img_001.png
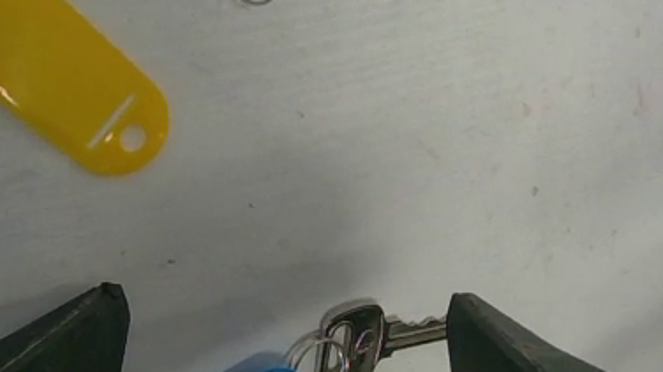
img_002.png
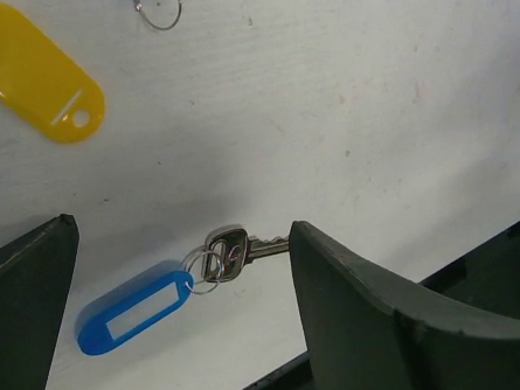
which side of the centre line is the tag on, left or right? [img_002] left
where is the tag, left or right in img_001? left
